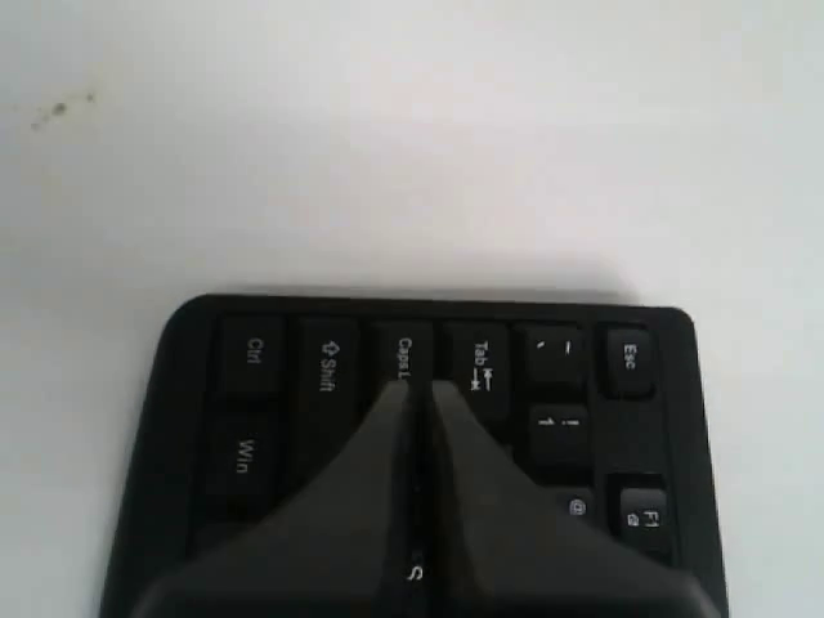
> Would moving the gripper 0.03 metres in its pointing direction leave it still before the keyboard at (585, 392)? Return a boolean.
True
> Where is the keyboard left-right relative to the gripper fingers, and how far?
Right: 0.043 metres.
